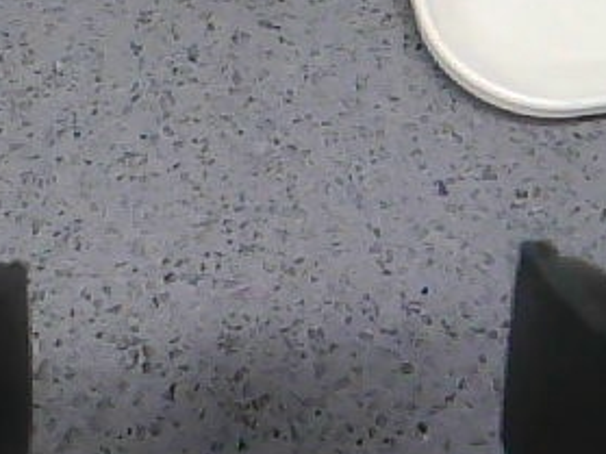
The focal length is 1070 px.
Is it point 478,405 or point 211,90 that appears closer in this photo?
point 478,405

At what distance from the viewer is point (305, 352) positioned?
256 mm

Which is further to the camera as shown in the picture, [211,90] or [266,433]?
[211,90]

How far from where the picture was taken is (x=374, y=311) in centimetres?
26.1

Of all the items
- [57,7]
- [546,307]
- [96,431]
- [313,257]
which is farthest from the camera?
[57,7]

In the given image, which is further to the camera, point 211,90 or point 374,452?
point 211,90

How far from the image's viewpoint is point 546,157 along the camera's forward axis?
0.281 meters

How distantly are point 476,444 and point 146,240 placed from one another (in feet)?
0.295

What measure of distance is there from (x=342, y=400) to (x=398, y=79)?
87 mm

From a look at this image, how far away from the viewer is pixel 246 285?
0.855 feet

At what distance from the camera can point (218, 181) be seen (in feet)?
0.886

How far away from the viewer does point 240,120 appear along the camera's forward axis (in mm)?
277

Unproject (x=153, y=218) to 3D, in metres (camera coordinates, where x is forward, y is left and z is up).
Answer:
(0.265, 0.037, 0.002)

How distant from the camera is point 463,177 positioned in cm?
27.7

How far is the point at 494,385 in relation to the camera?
0.257 meters

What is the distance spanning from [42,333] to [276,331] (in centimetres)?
5.4

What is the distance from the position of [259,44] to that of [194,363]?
0.088 meters

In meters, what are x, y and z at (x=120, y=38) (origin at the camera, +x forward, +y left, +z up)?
(0.283, 0.049, 0.051)

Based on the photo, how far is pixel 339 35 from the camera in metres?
0.290

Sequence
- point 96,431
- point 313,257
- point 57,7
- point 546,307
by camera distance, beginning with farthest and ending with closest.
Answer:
point 57,7, point 313,257, point 96,431, point 546,307

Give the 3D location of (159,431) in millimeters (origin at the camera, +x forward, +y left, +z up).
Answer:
(246, 32, -45)

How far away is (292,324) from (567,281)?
154mm

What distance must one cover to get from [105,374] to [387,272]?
71mm
